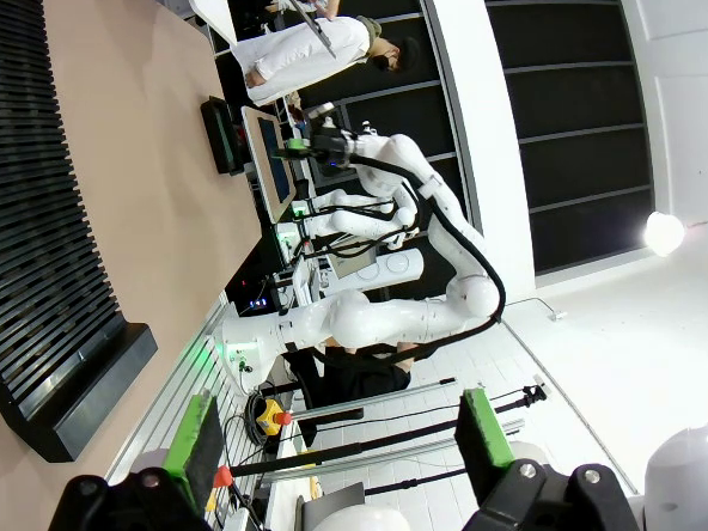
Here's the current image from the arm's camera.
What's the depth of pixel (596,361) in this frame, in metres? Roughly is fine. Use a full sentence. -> Pixel (596,361) sits 3.7 metres from the camera.
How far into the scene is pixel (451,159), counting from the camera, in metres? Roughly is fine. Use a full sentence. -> Pixel (451,159) has a depth from the camera of 5.1 metres.
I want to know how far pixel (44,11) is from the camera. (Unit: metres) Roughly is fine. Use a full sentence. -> The distance from the camera to pixel (44,11) is 0.3 metres.
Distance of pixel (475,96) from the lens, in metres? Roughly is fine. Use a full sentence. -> Looking through the camera, pixel (475,96) is about 4.5 metres away.
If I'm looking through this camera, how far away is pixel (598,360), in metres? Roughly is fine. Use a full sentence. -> In camera coordinates, pixel (598,360) has a depth of 3.7 metres.
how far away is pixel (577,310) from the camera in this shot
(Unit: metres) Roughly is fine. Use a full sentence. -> The depth of pixel (577,310) is 4.6 metres.
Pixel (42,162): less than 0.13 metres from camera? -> No
